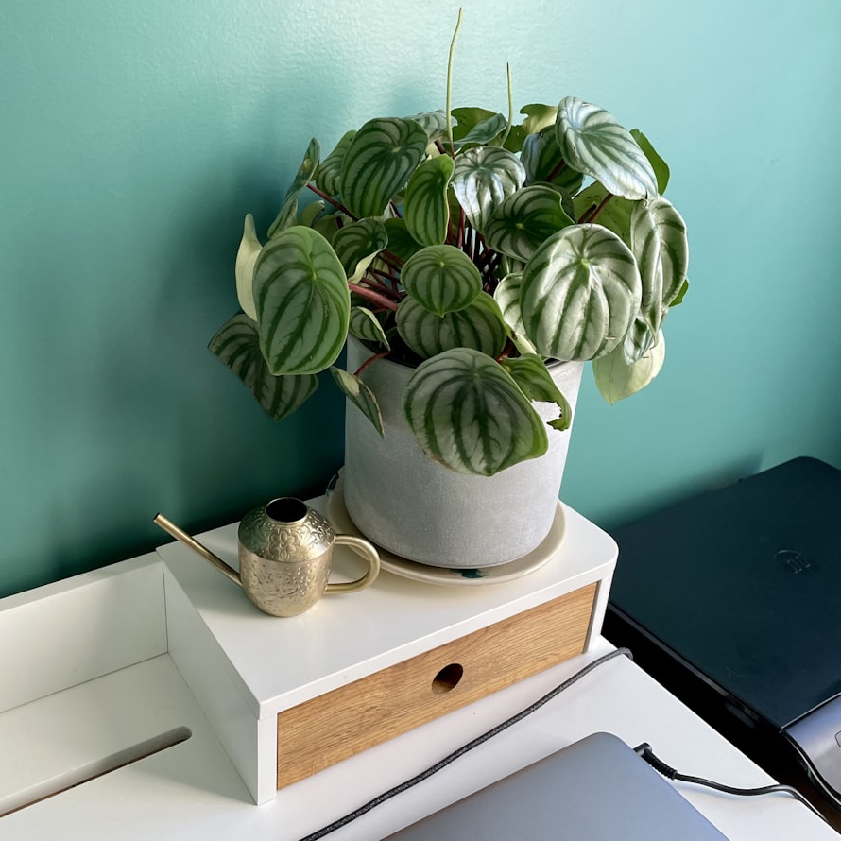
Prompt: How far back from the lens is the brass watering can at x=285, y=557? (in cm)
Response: 97.2 centimeters

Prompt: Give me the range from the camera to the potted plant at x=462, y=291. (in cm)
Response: 89.3 centimeters

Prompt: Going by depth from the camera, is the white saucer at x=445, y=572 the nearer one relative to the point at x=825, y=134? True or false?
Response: True

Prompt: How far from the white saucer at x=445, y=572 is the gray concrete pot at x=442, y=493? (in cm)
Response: 8.1 centimeters

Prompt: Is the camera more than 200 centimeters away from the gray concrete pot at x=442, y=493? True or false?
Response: False

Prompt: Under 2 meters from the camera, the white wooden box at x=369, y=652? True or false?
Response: True

